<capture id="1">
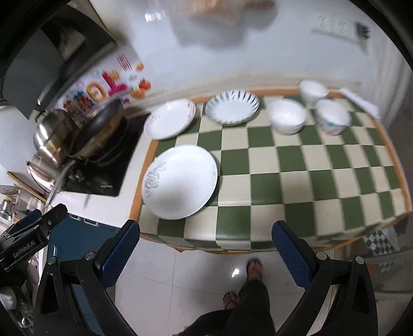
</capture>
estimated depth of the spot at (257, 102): 17.7 in
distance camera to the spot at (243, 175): 14.7 in
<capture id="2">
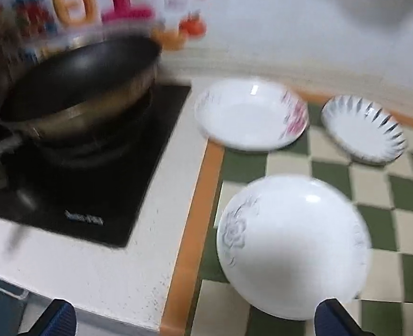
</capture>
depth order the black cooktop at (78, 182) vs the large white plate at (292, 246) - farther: the black cooktop
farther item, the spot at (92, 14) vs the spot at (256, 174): the spot at (92, 14)
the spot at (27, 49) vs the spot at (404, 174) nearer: the spot at (404, 174)
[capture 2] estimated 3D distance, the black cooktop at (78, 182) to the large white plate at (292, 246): 13.8 in
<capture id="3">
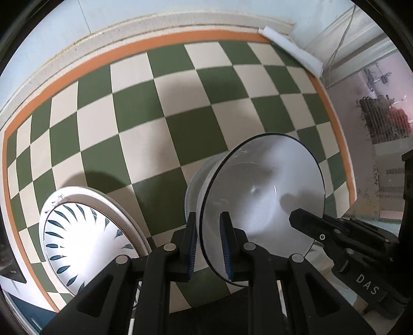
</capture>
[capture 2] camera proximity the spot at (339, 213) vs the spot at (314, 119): the spot at (339, 213)
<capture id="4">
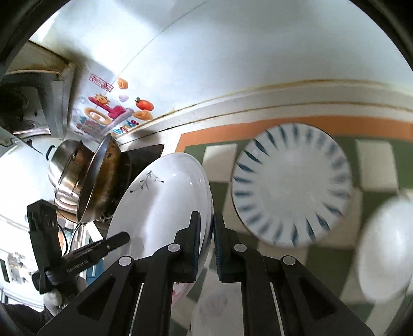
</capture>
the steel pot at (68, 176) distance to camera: 20.5 in
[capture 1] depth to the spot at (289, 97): 18.1 in
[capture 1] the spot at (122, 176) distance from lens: 19.5 in
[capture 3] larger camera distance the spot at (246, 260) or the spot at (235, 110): the spot at (235, 110)
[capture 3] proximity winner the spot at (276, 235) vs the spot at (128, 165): the spot at (276, 235)
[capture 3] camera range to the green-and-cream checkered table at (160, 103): 8.5 in
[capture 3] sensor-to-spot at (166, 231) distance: 8.1 in
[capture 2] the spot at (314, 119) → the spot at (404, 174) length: 8.0 in
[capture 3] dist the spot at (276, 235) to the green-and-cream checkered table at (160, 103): 9.2 in
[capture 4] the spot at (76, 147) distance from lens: 21.4 in
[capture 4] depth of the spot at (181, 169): 7.6 in
